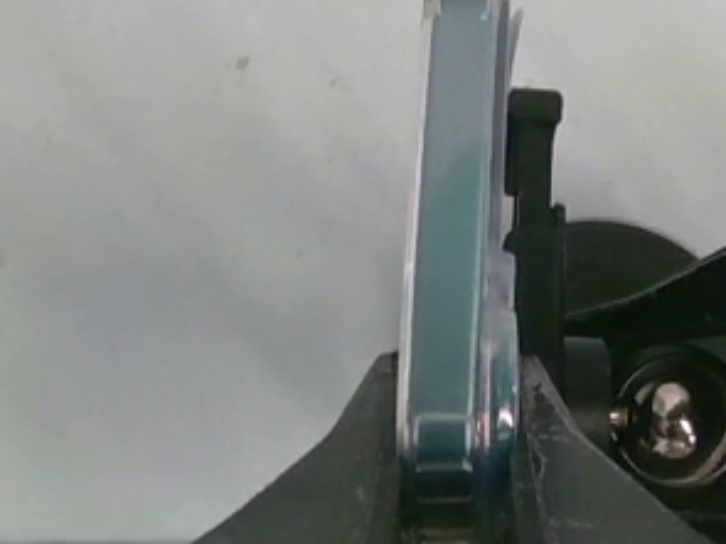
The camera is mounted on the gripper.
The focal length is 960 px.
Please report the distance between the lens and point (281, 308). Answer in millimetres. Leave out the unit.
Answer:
339
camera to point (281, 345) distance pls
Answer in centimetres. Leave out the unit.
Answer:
33.7
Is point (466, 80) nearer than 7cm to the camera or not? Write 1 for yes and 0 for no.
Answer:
0
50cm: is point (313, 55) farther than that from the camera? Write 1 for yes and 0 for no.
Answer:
0
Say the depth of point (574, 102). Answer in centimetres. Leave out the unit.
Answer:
36.6
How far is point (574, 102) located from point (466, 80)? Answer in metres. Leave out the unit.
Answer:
0.257
